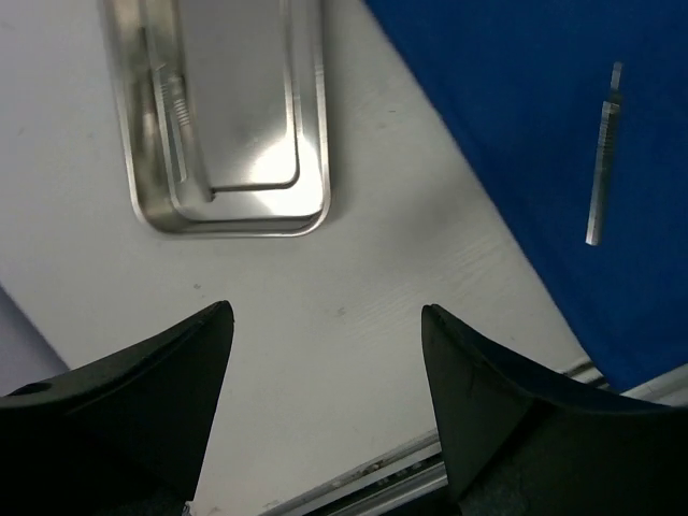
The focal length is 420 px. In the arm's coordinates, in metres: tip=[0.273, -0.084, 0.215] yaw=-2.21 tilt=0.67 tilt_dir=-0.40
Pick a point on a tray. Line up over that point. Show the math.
Tray: at (231, 220)
Spot straight below the gripper: (385, 226)
Gap right in the image ≈ -0.134 m
Gap up in the image ≈ 0.001 m
Image right, in the arm's axes = (cos(yaw), sin(yaw)) = (cos(-2.21), sin(-2.21)) = (-0.597, -0.803)
Image up, in the arm's axes = (-sin(yaw), cos(yaw)) = (0.803, -0.597)
Move = gap right × image right + gap up × image up = -0.134 × (-0.597, -0.803) + 0.001 × (0.803, -0.597) = (0.081, 0.107) m
Goal = tip + move = (0.273, -0.084) + (0.081, 0.107) = (0.354, 0.023) m
Length of the move = √(0.081² + 0.107²) = 0.134 m
Lined up before the move (within 0.02 m)? 0.134 ≥ 0.02, so no
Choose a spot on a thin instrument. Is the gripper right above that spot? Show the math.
Thin instrument: at (172, 96)
Spot straight below the gripper: (385, 226)
Gap right in the image ≈ -0.180 m
Gap up in the image ≈ 0.104 m
Image right, in the arm's axes = (cos(yaw), sin(yaw)) = (cos(-2.21), sin(-2.21)) = (-0.597, -0.803)
Image up, in the arm's axes = (-sin(yaw), cos(yaw)) = (0.803, -0.597)
Move = gap right × image right + gap up × image up = -0.180 × (-0.597, -0.803) + 0.104 × (0.803, -0.597) = (0.191, 0.082) m
Goal = tip + move = (0.273, -0.084) + (0.191, 0.082) = (0.464, -0.002) m
Length of the move = √(0.191² + 0.082²) = 0.208 m
Lined up (within 0.02 m)? 0.208 ≥ 0.02, so no
